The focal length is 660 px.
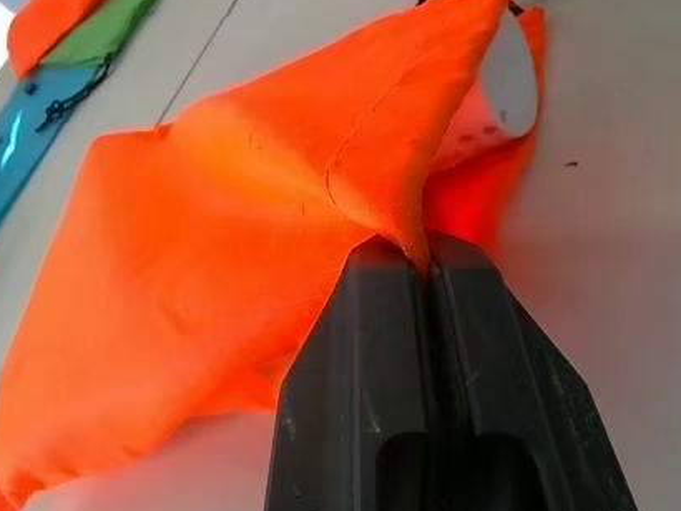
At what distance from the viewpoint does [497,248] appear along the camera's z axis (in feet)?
0.508

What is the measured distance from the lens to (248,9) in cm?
32.4

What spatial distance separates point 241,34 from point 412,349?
278 mm

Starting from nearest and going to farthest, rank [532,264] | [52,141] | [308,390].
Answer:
1. [308,390]
2. [532,264]
3. [52,141]

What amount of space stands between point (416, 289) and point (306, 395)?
0.018 m

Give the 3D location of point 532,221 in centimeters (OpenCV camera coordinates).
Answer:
(4.4, -0.8, 15.2)

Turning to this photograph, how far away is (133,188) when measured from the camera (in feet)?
0.721

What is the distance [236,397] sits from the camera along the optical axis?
170 mm

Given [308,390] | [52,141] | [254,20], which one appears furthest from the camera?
[52,141]

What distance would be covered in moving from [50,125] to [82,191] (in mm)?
219

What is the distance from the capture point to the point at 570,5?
178 mm

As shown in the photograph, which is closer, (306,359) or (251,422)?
(306,359)

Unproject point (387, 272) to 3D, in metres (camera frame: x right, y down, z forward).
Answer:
(0.005, 0.002, 0.076)

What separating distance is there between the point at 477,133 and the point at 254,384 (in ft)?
0.267

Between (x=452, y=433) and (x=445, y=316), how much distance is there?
0.50 inches

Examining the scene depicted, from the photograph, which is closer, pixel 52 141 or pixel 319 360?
pixel 319 360

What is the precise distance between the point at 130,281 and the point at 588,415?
15.4 cm

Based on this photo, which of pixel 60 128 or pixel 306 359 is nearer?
pixel 306 359

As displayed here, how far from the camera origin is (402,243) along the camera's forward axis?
8.5 cm

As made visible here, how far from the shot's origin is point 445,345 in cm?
7.0

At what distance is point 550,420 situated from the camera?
63mm

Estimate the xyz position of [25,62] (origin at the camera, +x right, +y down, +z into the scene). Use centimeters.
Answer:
(-24.4, -15.0, 50.2)

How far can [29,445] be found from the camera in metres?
0.193
